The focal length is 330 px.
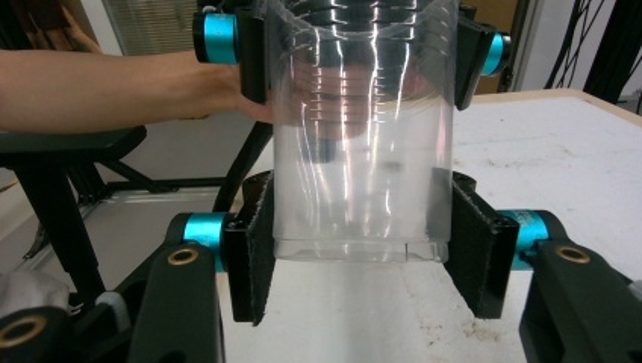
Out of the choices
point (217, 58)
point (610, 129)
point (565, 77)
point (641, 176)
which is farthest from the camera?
point (565, 77)

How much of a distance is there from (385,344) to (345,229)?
151 millimetres

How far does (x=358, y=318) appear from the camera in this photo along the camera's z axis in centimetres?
22.1

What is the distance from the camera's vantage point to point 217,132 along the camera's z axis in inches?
79.87

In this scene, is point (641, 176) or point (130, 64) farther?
point (641, 176)

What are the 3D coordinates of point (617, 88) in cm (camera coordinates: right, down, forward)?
(99.3, -31.4, 109.0)

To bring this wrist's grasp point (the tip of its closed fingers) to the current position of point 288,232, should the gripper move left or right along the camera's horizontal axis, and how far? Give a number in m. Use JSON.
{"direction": "left", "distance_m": 0.018}

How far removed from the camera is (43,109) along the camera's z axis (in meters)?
0.31

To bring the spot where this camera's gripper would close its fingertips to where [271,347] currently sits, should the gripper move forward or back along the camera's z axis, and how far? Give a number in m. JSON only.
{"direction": "forward", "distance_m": 0.096}

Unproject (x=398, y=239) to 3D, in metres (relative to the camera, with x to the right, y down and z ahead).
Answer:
(0.021, 0.015, 0.087)

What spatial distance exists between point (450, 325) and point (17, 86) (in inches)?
16.20

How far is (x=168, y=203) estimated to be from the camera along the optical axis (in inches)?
56.41

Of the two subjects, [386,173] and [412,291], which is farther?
[412,291]

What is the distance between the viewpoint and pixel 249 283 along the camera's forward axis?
79 millimetres

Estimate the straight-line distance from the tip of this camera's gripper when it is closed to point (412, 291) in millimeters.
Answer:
153

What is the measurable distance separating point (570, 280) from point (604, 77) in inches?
55.70

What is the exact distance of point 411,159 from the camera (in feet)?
0.28

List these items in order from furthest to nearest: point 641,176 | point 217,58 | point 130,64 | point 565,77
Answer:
point 565,77, point 641,176, point 130,64, point 217,58

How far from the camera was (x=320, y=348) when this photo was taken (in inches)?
8.08

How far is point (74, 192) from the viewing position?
1.48 m

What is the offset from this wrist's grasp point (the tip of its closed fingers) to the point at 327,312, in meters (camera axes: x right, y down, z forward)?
(-0.003, 0.082, 0.115)

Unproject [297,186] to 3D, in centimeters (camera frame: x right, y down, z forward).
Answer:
(-0.6, 0.1, 9.0)

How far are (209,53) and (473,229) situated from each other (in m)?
0.12

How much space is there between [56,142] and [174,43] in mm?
2223

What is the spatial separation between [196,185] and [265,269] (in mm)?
1512

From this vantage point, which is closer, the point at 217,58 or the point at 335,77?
the point at 335,77

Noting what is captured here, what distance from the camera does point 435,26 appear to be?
0.270 feet
